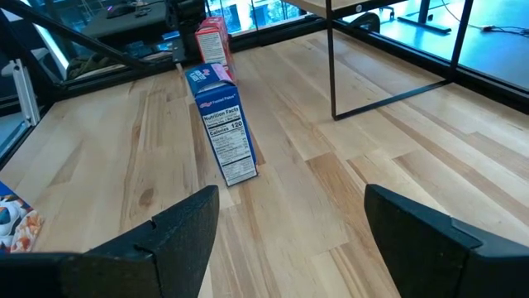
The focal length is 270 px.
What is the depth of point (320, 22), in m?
0.723
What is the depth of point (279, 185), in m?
0.310
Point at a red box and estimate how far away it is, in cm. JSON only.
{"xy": [212, 32], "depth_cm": 43.3}
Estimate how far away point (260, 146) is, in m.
0.372
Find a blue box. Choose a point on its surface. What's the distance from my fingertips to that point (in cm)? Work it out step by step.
Where the fingertips would meet: pixel (296, 194), depth ~ 10.9 cm
Blue box: pixel (213, 88), depth ~ 24.8 cm
Ahead = object depth - fingertip depth = 24.8 - 10.9 = 13.9 cm
Right of the fingertips ~ -6.3 cm
Down from the fingertips ~ -7.4 cm
Total distance = sqrt(ahead**2 + right**2 + down**2) = sqrt(13.9**2 + (-6.3)**2 + (-7.4)**2) = 17.0 cm
